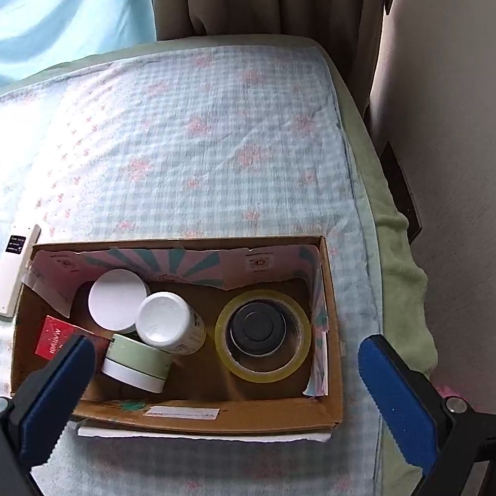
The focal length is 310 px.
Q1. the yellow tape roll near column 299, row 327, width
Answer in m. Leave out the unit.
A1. 0.096

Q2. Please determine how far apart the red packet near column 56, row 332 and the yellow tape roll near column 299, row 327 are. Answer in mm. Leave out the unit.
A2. 234

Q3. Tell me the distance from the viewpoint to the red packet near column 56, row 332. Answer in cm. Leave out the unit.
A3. 25.4

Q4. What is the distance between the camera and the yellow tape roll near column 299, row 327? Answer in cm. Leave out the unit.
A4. 29.6

